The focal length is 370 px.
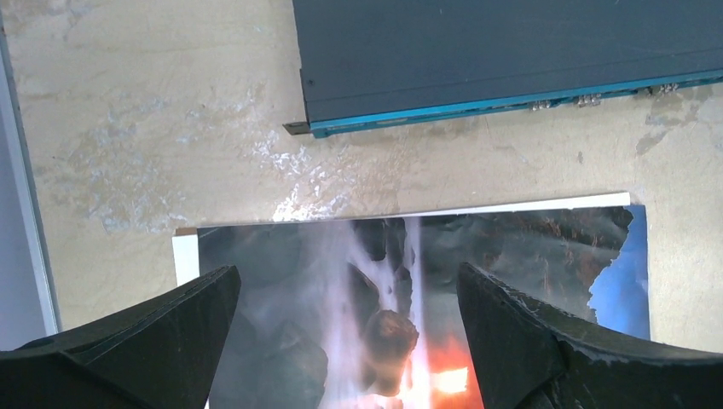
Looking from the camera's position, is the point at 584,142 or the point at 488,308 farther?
the point at 584,142

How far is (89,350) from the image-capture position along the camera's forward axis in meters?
0.066

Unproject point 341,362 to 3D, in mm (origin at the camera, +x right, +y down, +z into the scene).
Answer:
(-22, 135, 318)

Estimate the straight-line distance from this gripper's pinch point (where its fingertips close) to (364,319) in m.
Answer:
0.185

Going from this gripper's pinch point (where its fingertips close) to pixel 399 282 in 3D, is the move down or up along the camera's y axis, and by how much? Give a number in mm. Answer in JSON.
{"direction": "down", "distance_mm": 40}

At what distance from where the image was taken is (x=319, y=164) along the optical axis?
318 millimetres

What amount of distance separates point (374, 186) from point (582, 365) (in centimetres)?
26.2

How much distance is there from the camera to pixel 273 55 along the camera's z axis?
0.314m

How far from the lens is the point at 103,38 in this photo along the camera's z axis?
309mm

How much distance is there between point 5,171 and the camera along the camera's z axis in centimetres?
31.2

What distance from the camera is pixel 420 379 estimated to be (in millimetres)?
321

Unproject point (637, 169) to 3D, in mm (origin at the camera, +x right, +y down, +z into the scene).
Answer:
(245, -35, 328)

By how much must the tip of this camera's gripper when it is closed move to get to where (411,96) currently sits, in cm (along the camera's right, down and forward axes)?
(4.1, -10.9, 12.8)

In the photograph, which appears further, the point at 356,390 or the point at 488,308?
the point at 356,390

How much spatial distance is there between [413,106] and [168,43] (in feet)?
0.714

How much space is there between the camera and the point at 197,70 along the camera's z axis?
0.312 m

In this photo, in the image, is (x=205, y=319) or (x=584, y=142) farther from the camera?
(x=584, y=142)

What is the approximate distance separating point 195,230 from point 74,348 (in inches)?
10.50

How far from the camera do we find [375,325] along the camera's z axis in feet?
1.046

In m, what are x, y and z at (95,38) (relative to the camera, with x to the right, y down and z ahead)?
(-0.232, -0.144, 0.309)

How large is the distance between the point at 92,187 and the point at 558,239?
0.407 meters

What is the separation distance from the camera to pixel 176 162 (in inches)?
12.32

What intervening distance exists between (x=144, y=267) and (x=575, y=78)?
1.265 feet

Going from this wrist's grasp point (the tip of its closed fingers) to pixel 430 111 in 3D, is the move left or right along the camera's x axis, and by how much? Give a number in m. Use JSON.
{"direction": "right", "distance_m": 0.056}

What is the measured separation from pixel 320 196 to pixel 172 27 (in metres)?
0.192
